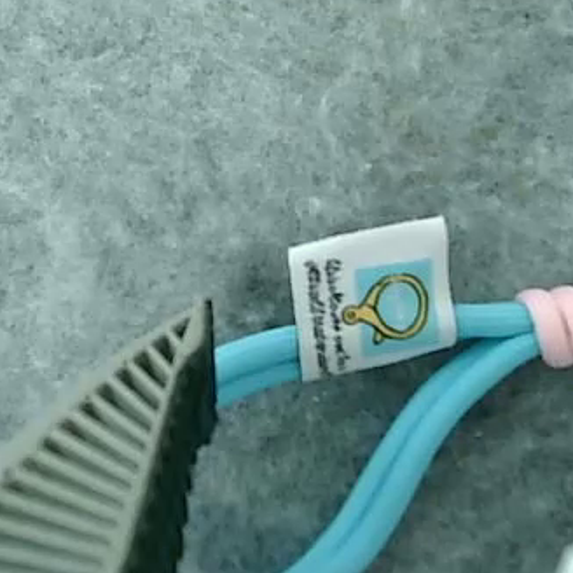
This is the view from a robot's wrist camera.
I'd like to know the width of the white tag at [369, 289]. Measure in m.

0.027 metres.

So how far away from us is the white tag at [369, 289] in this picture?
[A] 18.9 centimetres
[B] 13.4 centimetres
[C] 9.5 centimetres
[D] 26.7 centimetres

B

